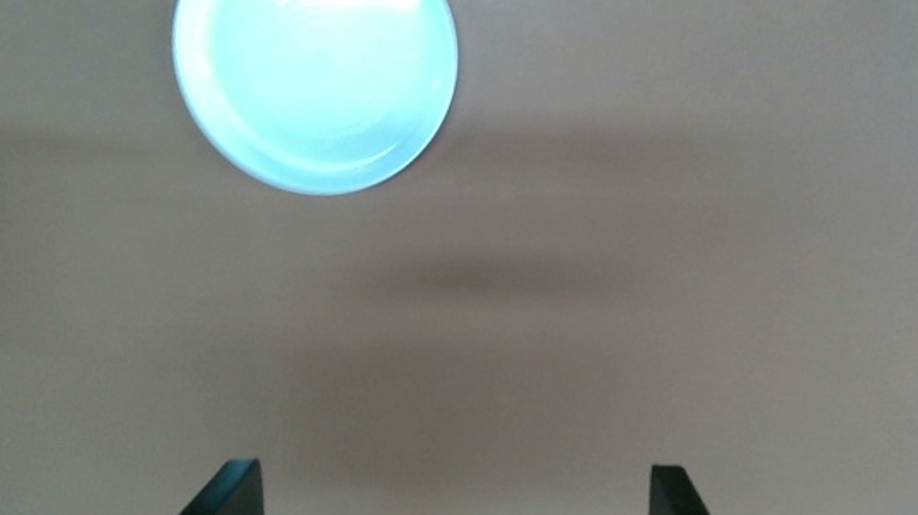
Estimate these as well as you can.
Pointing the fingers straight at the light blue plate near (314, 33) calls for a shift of 4.6 inches left and 6.6 inches up.
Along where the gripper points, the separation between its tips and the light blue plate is 12.2 inches.
